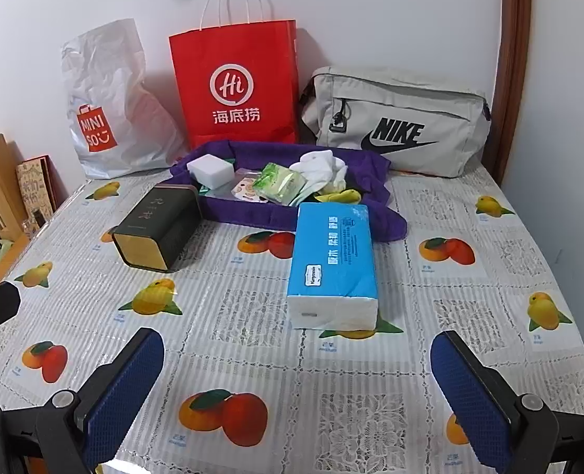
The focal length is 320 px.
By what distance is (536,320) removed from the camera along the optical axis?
300 millimetres

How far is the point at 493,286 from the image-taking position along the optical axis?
0.353 m

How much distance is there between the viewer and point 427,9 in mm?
524

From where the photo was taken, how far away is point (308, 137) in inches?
26.52

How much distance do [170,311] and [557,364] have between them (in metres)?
0.458

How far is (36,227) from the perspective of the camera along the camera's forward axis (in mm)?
743

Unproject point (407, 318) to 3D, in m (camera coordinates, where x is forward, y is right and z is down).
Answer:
(0.331, 0.127, 0.090)

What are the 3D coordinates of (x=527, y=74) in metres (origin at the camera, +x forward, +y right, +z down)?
(0.515, 0.532, -0.372)

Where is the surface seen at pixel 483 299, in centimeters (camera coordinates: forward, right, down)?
(34.1, 23.6, 7.6)

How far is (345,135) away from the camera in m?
0.569

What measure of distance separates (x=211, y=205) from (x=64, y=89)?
1.361 ft

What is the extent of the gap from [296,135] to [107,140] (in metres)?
0.384

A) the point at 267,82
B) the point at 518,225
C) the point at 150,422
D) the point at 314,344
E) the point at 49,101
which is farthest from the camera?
the point at 49,101

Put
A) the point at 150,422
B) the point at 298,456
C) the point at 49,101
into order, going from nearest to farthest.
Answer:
1. the point at 298,456
2. the point at 150,422
3. the point at 49,101

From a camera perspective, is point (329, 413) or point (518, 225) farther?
point (518, 225)

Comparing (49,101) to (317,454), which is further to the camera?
(49,101)

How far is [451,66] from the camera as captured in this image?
0.600 metres

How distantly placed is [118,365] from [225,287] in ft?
1.002

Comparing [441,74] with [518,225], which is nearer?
[518,225]

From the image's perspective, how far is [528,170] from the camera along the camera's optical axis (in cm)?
58.2

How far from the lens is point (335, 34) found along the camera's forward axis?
1.922 feet

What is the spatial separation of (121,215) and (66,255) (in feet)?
0.408

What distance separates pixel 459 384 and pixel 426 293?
29.6 cm
